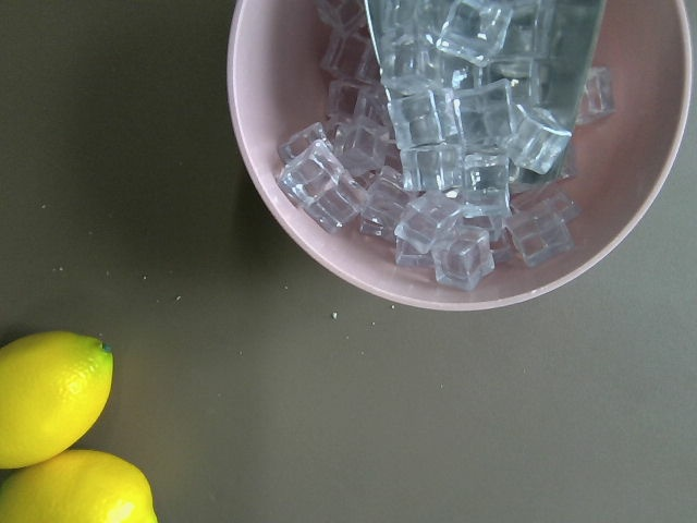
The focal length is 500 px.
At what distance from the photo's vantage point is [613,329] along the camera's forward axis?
1.088 ft

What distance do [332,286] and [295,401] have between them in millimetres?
79

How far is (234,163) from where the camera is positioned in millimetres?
312

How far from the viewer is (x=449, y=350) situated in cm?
32.9

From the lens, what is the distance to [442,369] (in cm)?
33.0

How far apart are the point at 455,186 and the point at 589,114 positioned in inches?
3.61

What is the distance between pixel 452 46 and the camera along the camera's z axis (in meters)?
0.223

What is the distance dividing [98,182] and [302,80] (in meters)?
0.142

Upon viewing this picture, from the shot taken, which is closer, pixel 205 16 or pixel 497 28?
pixel 497 28

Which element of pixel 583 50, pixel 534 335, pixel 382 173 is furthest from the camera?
pixel 534 335

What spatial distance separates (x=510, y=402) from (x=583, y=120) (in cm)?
18.2

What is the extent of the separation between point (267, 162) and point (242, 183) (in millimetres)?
85

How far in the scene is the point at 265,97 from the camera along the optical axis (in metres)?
0.243

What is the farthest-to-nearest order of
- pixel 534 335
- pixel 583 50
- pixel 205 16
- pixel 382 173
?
pixel 534 335 > pixel 205 16 > pixel 382 173 > pixel 583 50

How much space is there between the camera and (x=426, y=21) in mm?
222

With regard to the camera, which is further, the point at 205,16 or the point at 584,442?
the point at 584,442

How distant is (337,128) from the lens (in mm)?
273

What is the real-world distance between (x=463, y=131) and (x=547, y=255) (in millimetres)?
74

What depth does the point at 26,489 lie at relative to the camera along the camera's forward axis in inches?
10.82

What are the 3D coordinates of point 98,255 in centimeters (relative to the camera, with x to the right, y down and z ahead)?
(-15.7, -0.3, 31.4)

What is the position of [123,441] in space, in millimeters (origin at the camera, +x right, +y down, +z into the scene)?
(-146, 118, 325)

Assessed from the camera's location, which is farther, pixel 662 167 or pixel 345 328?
pixel 345 328

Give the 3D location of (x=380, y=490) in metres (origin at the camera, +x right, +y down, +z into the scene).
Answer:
(0.020, 0.154, 0.335)
